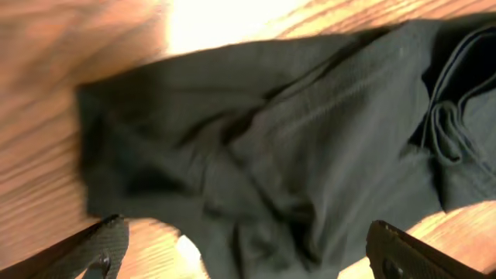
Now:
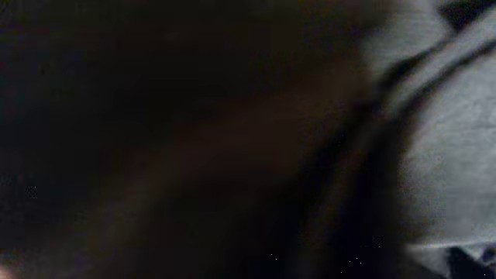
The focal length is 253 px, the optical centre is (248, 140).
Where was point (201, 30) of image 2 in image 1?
[191, 128]
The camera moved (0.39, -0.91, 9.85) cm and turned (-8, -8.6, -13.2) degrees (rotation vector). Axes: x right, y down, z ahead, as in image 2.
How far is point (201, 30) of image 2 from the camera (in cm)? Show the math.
In image 1: (191, 128)
Lens distortion: small
Corrected for the turn = (191, 128) rotated by (8, 8.6, 13.2) degrees = (237, 85)
Parallax in y = 85 - 30 = 55 px
Pixels from centre = 85 - 140 = -55 px
Depth = (focal length * move down - pixels from centre * move ahead) / parallax = (253 * (-0.91) - (-55) * 9.85) / 55 = (-230.23 - (-541.75)) / 55 = 311.52 / 55 = 5.7 cm
